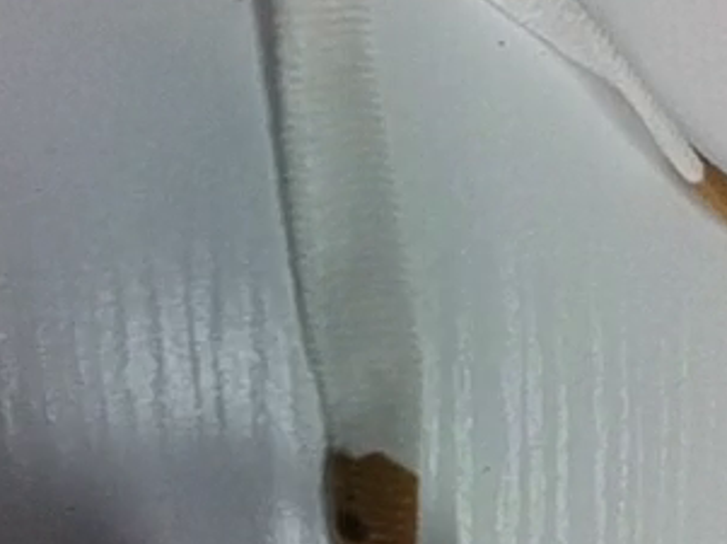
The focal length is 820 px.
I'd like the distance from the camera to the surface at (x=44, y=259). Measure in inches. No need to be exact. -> 3in
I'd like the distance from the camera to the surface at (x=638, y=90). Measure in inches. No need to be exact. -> 5in
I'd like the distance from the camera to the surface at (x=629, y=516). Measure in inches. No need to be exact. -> 5in
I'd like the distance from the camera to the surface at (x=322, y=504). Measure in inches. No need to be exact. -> 4in
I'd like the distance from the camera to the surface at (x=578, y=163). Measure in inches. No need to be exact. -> 5in
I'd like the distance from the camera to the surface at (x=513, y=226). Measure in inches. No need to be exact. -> 4in
